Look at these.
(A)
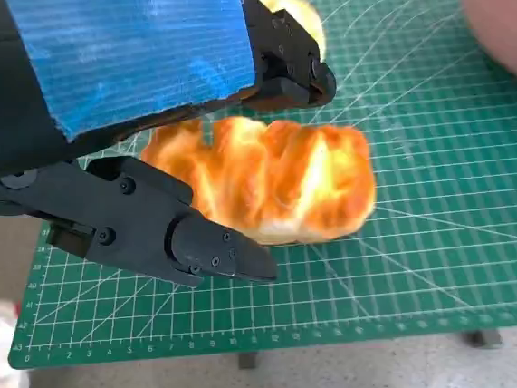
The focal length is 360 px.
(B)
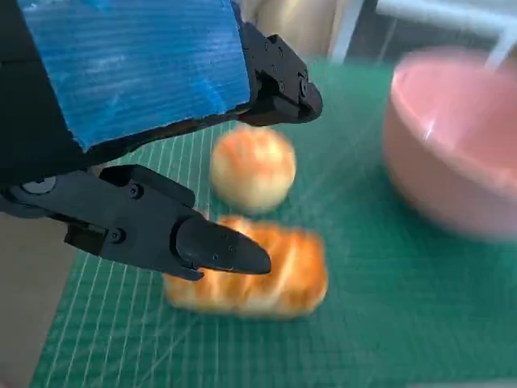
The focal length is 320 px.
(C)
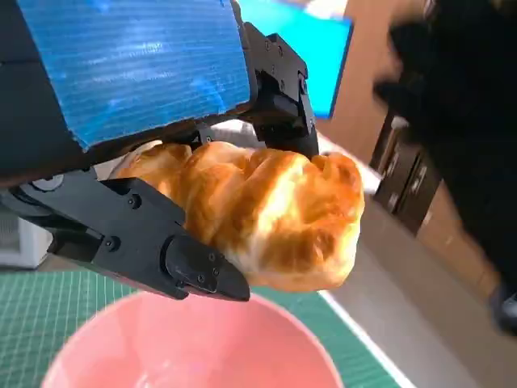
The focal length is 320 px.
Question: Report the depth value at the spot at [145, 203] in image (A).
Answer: 3.3 inches.

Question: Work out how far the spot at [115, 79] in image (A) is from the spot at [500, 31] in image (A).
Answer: 8.4 inches.

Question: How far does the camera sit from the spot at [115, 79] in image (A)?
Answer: 2.3 inches.

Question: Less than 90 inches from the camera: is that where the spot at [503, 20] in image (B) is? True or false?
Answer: True.

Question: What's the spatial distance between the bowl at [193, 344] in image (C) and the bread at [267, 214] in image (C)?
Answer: 9.0 inches.

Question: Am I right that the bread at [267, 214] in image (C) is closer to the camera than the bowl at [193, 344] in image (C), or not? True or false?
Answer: True.

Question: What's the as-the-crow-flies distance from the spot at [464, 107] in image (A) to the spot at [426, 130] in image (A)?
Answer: 1.3 inches.

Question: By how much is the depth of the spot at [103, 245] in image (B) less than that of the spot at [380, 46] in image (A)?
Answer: 6.7 inches.

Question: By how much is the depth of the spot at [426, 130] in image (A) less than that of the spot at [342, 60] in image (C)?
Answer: 39.5 inches.

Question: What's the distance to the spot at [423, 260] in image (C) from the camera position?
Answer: 98.0 inches.

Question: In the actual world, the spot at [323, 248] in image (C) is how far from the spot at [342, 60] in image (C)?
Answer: 49.7 inches.

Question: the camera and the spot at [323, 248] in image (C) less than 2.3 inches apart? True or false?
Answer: False.

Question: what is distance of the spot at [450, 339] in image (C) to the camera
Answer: 65.7 inches.

